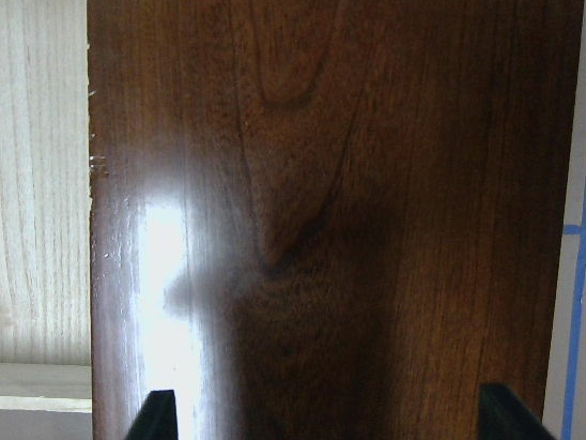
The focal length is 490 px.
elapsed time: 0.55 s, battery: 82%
1. What depth does the camera see pixel (298, 106) at? In millimeters, please. Leave out the unit.
264
2. i need the depth for pixel (312, 87)
In millimeters, please. Leave out the unit.
263
3. So which is further, the spot near (19, 175) or pixel (483, 124)?
spot near (19, 175)
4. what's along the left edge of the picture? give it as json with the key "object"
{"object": "pale, light-coloured wood"}
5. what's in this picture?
a close view of a shiny dark brown wooden surface with pale wood along the left, a light surface with blue lines on the right, and dark gripper tips at the bottom.
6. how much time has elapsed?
0.55 seconds have elapsed.
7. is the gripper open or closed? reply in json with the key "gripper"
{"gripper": "open"}
8. What distance separates pixel (22, 289) from the camera? In millimeters, please. Leave out the unit.
487
